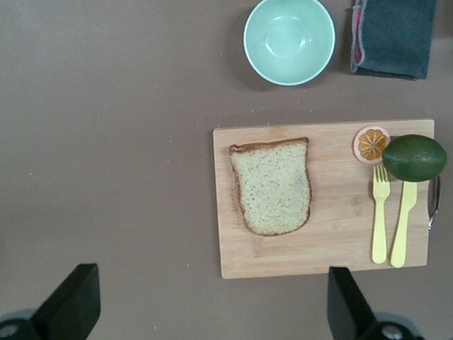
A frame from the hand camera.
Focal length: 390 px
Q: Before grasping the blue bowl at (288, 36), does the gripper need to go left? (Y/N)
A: N
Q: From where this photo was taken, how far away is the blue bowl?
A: Approximately 548 mm
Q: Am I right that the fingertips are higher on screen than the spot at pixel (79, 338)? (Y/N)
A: Y
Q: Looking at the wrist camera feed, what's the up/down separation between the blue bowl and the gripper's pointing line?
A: Up 150 mm
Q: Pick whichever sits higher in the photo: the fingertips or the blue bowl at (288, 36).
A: The blue bowl at (288, 36)
